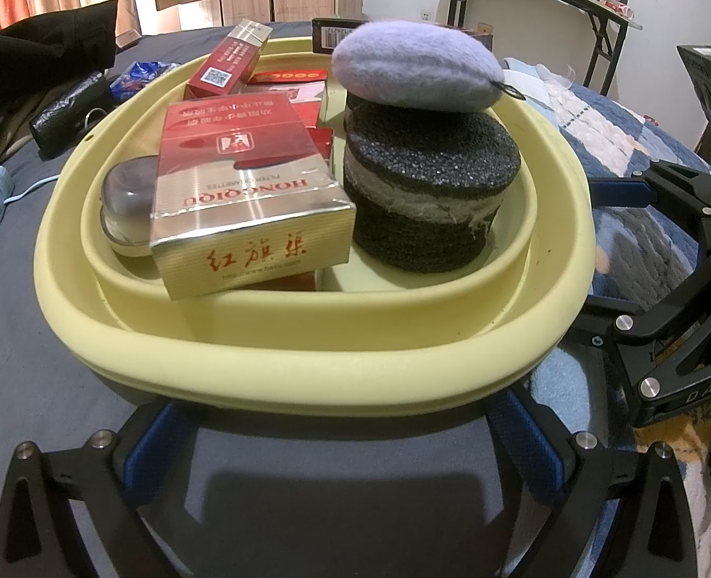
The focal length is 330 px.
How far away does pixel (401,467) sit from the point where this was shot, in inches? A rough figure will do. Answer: 4 in
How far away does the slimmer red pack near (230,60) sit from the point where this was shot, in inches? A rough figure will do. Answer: 5 in
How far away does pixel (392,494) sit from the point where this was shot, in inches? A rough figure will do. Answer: 3 in
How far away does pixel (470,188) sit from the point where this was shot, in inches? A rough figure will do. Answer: 3 in
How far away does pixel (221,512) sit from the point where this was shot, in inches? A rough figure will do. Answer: 3 in
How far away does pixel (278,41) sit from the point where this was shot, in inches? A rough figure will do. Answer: 7 in
